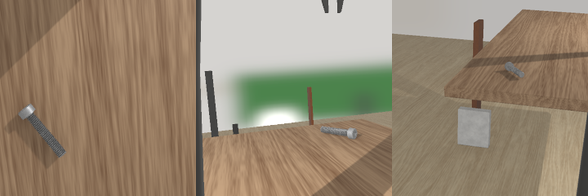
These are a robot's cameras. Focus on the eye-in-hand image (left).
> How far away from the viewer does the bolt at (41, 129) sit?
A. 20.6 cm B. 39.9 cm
B
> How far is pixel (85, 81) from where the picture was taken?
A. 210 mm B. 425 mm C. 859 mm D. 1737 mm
B
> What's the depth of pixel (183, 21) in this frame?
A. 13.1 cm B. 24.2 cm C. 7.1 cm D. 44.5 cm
D
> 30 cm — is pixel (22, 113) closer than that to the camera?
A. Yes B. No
B
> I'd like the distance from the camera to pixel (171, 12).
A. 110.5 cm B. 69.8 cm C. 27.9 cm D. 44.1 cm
D
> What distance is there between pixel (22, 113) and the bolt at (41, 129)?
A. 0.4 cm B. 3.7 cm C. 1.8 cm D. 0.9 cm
B
